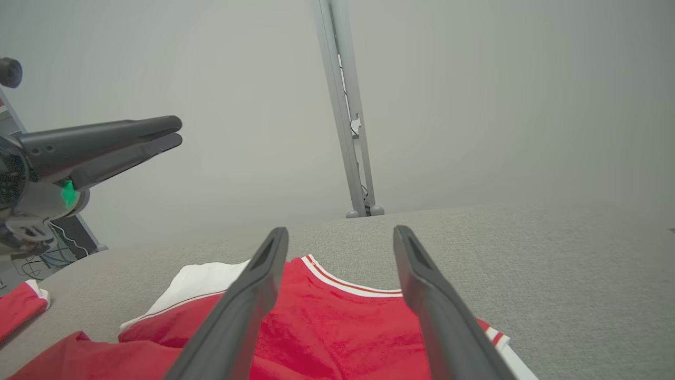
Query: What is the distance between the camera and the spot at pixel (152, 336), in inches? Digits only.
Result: 8.8
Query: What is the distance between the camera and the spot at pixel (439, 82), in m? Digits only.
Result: 0.584
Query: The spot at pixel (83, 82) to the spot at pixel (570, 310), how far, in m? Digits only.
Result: 1.066
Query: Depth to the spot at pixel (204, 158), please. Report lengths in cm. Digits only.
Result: 72.6
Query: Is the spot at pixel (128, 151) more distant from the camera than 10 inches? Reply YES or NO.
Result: NO
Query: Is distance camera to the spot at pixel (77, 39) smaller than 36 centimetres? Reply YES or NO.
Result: NO
